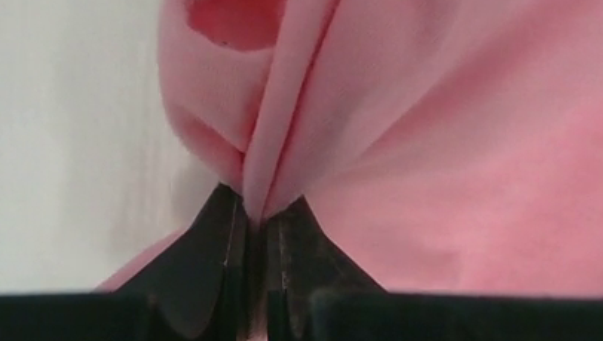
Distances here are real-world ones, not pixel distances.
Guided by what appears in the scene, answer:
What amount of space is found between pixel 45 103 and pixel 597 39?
185mm

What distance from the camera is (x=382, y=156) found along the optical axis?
17.3cm

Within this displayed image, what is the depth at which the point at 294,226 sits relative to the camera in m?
0.111

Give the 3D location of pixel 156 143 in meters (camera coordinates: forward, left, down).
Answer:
(0.234, 0.054, -0.010)

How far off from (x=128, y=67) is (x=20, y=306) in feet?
0.653

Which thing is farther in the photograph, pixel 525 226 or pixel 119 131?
pixel 119 131

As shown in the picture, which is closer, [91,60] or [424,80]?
[424,80]

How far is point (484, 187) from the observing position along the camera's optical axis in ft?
0.613

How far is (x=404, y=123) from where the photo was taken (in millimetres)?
168

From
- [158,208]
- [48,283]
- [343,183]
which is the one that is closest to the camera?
[343,183]

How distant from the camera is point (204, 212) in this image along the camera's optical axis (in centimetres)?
11.9

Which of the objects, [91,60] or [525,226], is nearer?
[525,226]

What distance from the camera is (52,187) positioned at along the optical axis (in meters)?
0.251

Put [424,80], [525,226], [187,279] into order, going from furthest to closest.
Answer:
[525,226] > [424,80] > [187,279]

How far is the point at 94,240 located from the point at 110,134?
0.050 metres

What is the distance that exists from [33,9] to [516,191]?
0.172 m

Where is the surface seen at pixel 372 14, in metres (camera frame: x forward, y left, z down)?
(0.137, -0.015, -0.034)

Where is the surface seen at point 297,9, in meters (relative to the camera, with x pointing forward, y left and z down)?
(0.132, 0.001, -0.034)

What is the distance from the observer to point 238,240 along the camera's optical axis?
10.4 centimetres

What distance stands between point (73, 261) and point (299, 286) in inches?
8.15

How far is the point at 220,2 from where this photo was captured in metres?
0.157

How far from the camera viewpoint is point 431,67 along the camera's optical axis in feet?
0.497

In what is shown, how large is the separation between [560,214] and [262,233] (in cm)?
12.1
